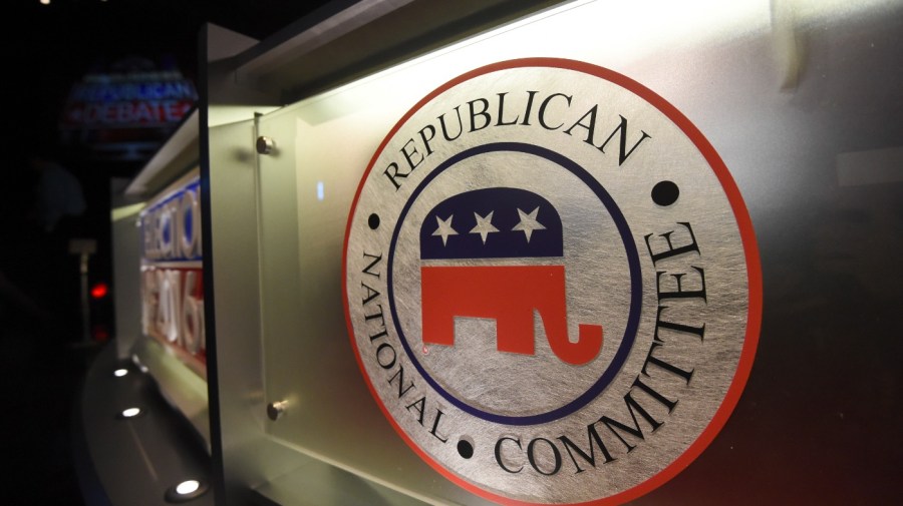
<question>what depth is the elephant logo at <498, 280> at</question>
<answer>0.473 meters</answer>
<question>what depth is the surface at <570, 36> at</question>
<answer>0.437 meters</answer>
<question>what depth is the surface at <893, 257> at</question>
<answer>0.328 meters</answer>
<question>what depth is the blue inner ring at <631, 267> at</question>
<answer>0.406 meters</answer>
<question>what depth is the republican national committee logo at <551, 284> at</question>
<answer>0.444 meters</answer>
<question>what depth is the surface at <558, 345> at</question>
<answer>0.441 meters</answer>
